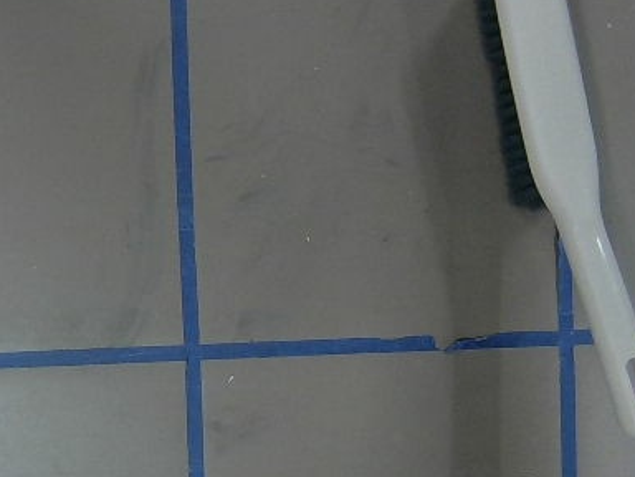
Work out how far the spot at (389, 106) is from the camera's viewpoint. [cm] Just the number.

49.0

Quick one: depth of the spot at (95, 403)? [cm] Just the number.

45.8

Give me the depth of the spot at (9, 287). [cm] Just the number.

45.4

Give me the range from the camera to the spot at (169, 471). [cm] Just the number.

46.2

